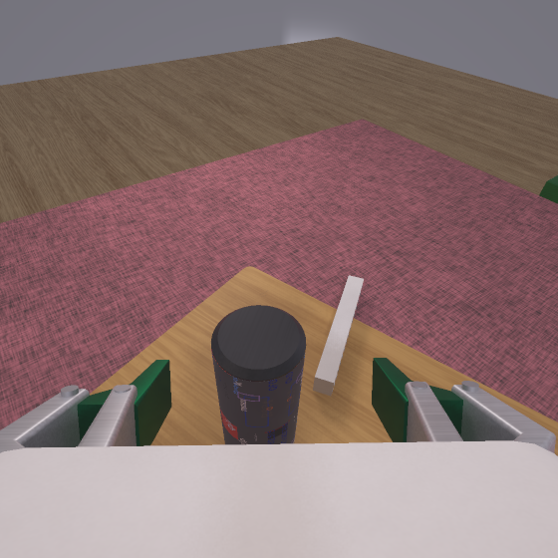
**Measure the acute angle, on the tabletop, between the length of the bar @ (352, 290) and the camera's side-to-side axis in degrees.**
70

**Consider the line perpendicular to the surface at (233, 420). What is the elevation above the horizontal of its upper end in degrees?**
0

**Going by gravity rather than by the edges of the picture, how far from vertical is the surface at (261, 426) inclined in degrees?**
0

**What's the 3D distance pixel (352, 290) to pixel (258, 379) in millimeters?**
229

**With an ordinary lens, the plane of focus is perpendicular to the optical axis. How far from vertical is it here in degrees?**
43

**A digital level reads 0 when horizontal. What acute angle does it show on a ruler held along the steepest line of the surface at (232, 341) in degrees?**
0

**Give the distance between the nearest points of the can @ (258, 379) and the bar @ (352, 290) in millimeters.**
39

